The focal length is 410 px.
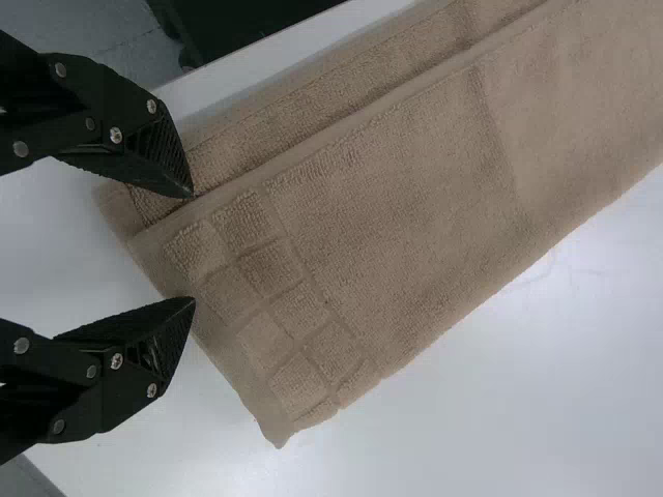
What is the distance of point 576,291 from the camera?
319 mm

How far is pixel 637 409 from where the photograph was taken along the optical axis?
376mm

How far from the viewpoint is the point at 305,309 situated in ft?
0.732

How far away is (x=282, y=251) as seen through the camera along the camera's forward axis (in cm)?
21.5

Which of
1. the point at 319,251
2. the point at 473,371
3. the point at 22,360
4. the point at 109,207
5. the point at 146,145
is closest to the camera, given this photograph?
the point at 22,360

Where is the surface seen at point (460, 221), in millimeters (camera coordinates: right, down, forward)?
(76, -15, 251)

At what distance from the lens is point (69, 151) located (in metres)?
0.125

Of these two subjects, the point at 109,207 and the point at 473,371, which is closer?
the point at 109,207

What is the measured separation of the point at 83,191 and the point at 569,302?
13.19 inches

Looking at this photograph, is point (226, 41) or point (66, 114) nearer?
point (66, 114)

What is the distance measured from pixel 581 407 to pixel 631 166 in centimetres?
20.5

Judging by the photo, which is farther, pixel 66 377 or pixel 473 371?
pixel 473 371

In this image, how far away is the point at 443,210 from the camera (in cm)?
24.6

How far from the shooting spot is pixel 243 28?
0.627m

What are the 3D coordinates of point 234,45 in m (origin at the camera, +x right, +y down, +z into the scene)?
(-0.157, -0.313, 0.629)

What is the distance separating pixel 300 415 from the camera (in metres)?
0.226

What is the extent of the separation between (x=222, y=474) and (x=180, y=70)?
2.862 ft

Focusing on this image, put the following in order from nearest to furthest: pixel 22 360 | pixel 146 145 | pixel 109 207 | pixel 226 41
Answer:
pixel 22 360 → pixel 146 145 → pixel 109 207 → pixel 226 41

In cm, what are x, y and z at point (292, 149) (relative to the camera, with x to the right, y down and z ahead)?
(-2.2, -5.0, 20.9)

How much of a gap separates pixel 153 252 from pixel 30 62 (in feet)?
0.337

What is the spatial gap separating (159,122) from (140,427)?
168 mm

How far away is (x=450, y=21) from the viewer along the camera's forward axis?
232 millimetres

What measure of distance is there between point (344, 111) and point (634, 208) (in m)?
0.264
